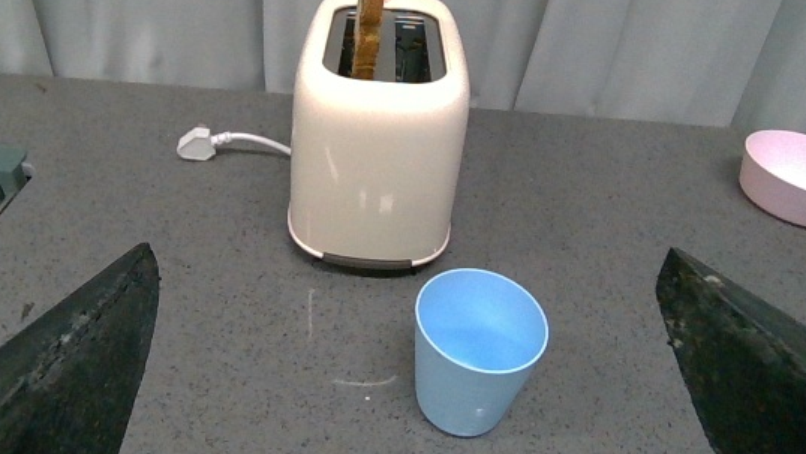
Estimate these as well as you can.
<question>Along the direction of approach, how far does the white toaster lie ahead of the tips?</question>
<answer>28.6 cm.</answer>
